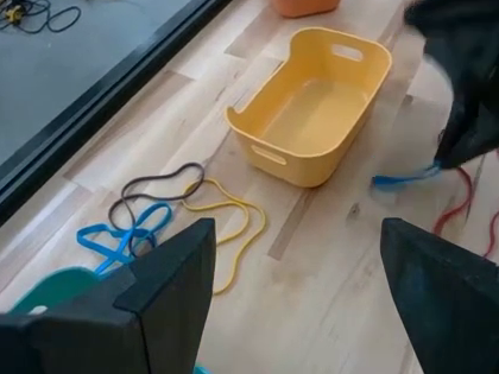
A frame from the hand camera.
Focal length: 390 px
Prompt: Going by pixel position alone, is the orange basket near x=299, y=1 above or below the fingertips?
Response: Above

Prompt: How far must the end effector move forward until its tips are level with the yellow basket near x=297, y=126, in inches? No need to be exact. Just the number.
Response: 11

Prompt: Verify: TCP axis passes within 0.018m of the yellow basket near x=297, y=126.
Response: No

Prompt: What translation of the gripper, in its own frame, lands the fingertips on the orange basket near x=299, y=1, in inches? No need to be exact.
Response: right: 1; up: 3; forward: 17

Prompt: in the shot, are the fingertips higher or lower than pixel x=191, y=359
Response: Higher

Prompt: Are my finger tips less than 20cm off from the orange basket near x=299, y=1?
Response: No

